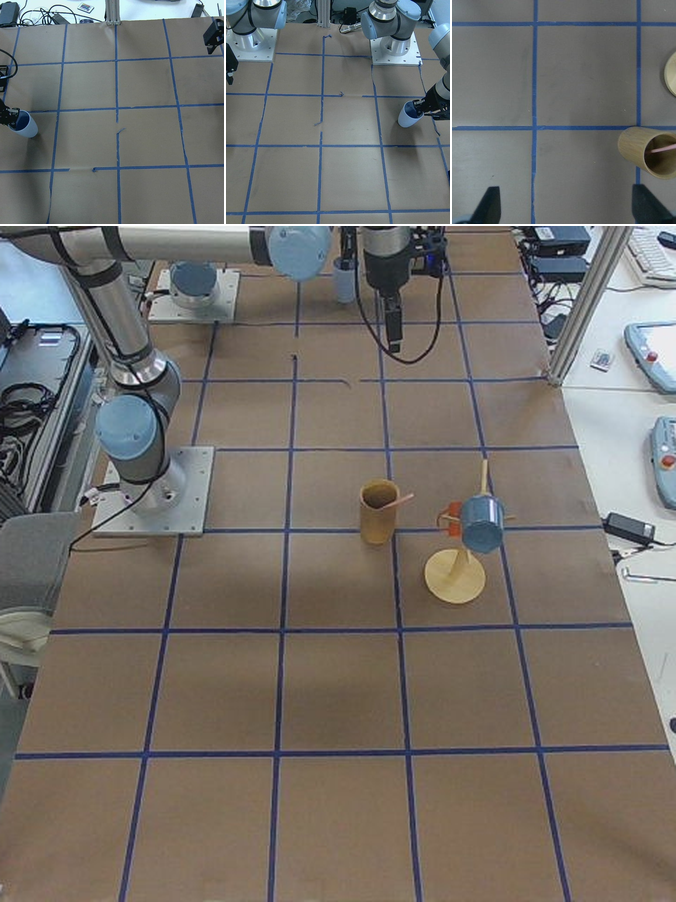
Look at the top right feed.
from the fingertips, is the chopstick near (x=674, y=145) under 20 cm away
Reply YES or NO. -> NO
